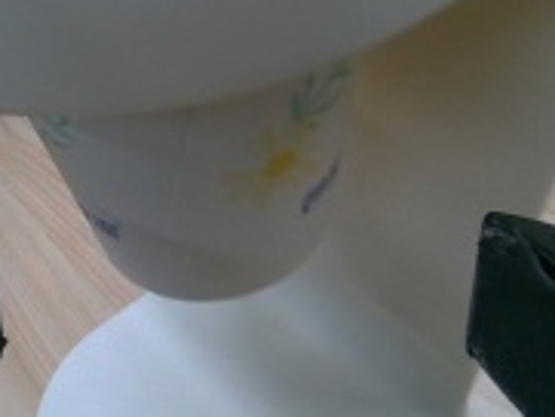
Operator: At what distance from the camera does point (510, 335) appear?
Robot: 9.5 centimetres
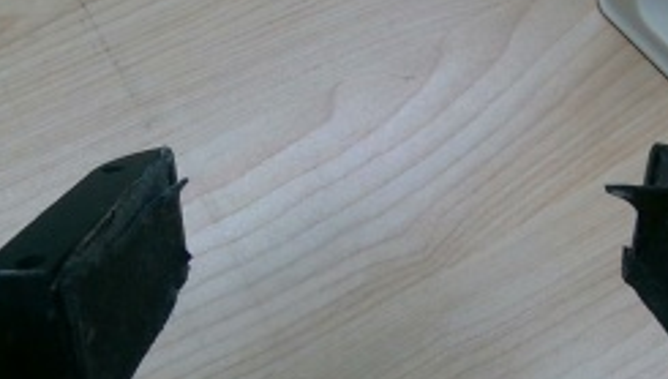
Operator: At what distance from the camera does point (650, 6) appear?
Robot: 23.7 centimetres
